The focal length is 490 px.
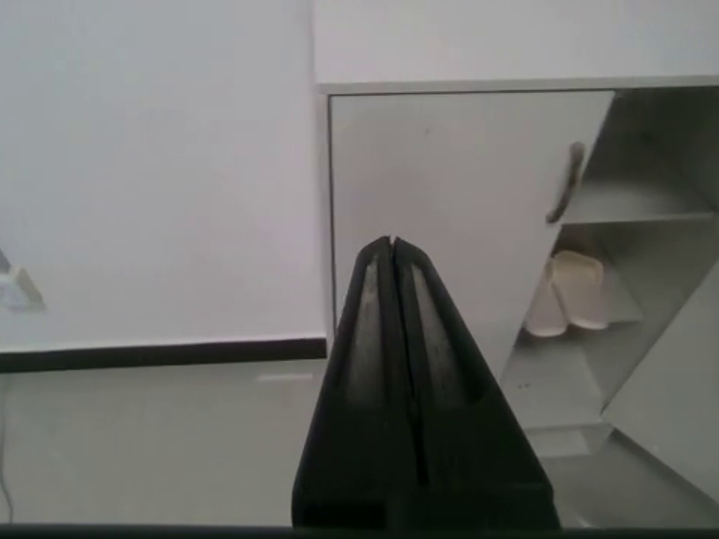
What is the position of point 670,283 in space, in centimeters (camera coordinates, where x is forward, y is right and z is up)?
(67.6, 42.5, -2.0)

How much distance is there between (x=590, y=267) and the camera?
76.1 centimetres

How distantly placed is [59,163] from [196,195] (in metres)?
0.186

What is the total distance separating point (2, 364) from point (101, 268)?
0.379 meters

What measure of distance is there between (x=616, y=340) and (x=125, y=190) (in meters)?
0.803

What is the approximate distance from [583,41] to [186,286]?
2.312ft

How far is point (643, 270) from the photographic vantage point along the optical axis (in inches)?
28.88

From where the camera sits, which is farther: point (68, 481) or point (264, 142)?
point (68, 481)

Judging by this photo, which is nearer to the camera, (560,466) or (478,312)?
(478,312)

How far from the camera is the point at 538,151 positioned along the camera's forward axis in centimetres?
41.7

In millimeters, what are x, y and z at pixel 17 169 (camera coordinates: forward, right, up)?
(670, -477, 139)

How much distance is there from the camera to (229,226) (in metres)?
0.772

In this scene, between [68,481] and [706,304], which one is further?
[68,481]

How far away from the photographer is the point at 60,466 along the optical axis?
0.873 metres

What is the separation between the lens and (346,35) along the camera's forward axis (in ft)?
1.305

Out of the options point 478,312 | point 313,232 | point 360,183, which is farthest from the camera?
point 313,232

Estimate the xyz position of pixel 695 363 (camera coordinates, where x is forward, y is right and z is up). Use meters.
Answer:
(0.650, 0.444, -0.124)

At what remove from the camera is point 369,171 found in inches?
15.92

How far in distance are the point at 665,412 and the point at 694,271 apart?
0.229 m

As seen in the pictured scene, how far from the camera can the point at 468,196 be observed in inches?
17.36

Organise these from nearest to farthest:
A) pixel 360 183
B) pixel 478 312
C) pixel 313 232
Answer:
pixel 360 183
pixel 478 312
pixel 313 232

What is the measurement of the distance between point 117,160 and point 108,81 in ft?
0.375

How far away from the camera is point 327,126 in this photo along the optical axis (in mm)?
369
